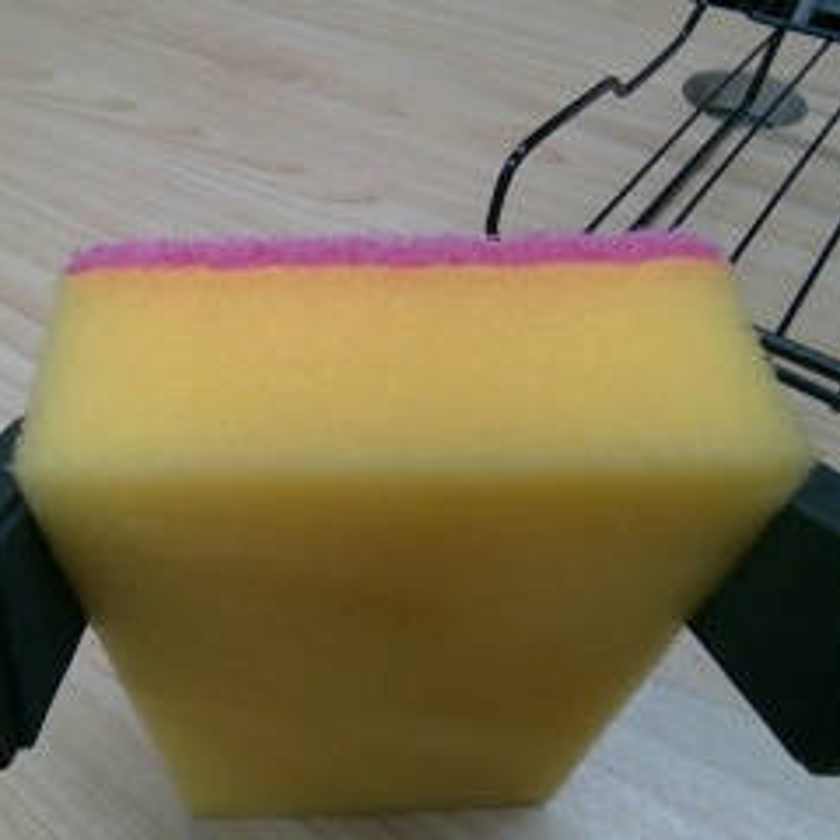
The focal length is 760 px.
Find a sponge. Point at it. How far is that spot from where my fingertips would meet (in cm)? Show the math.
Where the fingertips would meet: pixel (377, 464), depth ≈ 11.2 cm
Sponge: pixel (414, 463), depth ≈ 6.1 cm
Forward = object depth − fingertip depth = 6.1 − 11.2 = -5.1 cm
Right of the fingertips ≈ -0.1 cm
Down from the fingertips ≈ -0.3 cm
Straight-line distance = √(forward² + right² + down²) = √((-5.1)² + (-0.1)² + (-0.3)²) = 5.1 cm
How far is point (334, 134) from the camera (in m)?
0.301
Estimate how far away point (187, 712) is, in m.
0.092
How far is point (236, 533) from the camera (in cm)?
6.5
